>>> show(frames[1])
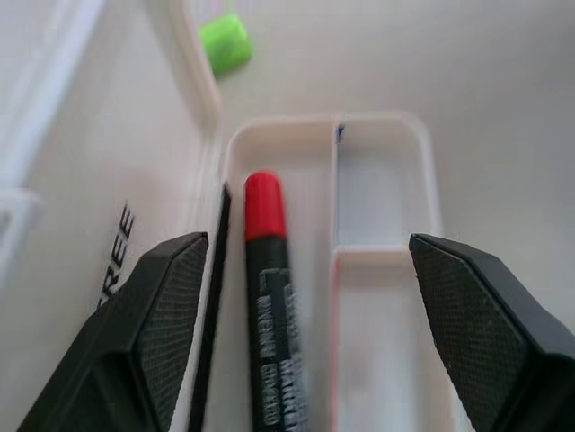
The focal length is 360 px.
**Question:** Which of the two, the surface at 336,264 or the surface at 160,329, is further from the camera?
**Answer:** surface at 336,264

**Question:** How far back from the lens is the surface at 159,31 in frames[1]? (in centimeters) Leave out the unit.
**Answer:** 12.2

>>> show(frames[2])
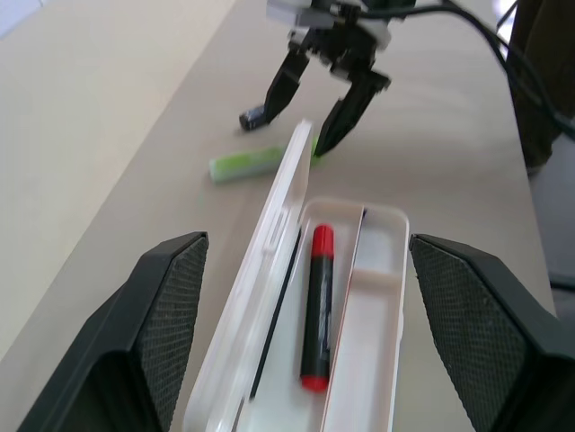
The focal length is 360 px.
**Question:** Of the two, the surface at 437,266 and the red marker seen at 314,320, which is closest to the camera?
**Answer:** surface at 437,266

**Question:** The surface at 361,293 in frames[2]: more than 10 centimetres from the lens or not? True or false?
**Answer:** True

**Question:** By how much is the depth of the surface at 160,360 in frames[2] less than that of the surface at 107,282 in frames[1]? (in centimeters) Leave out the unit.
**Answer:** 3.3

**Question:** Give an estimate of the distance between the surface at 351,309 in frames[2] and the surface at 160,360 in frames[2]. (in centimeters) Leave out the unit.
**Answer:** 19.8

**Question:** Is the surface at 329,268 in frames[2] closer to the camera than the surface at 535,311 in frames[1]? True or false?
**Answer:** False

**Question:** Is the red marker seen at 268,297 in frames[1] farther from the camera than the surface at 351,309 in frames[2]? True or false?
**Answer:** False

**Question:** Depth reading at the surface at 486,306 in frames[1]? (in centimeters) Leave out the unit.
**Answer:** 6.6

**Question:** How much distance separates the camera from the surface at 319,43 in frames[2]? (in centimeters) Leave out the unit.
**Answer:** 27.3

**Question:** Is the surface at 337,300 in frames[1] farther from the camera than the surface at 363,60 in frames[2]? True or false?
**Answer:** False

